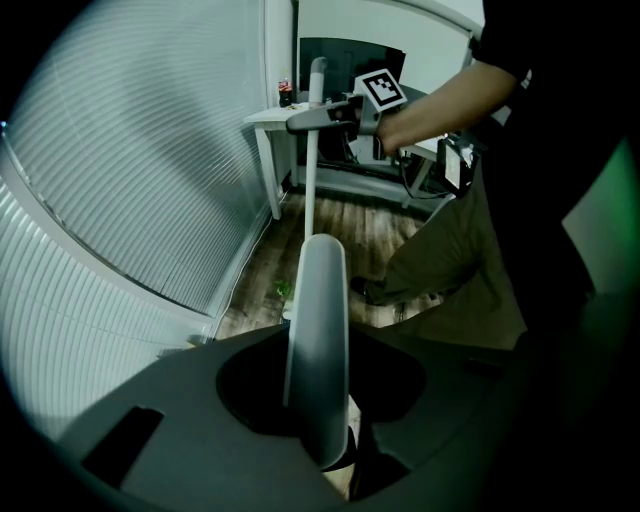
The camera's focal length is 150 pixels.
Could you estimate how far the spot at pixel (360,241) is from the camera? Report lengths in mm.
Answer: 1097 mm
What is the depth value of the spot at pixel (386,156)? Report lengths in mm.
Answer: 230 mm
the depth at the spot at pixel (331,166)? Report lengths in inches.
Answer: 60.1 in
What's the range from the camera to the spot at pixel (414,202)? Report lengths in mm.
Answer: 1384 mm
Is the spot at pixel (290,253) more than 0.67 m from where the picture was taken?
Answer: yes
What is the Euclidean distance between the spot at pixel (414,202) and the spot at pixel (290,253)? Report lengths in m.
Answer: 1.372 m
